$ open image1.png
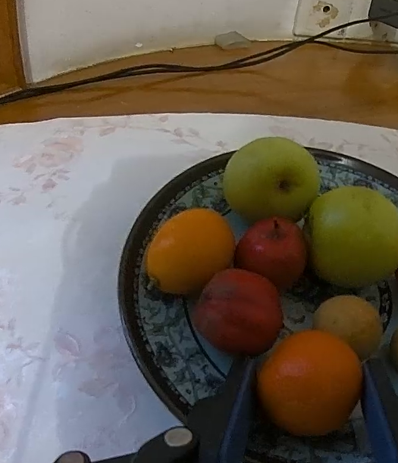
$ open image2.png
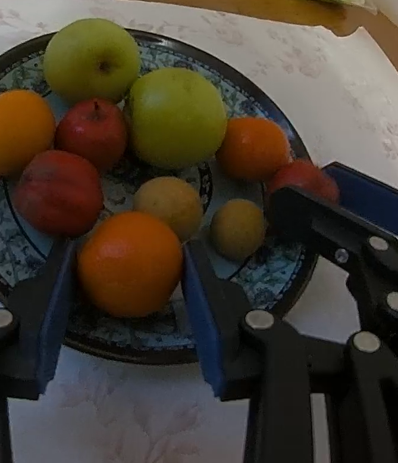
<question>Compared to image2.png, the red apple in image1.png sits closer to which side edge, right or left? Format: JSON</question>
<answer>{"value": "right"}</answer>
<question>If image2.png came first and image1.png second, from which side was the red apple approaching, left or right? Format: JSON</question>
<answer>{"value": "left"}</answer>
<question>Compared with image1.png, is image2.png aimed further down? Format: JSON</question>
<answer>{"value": "yes"}</answer>
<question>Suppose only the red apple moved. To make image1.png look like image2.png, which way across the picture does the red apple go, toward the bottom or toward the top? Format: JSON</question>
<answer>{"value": "toward the top"}</answer>
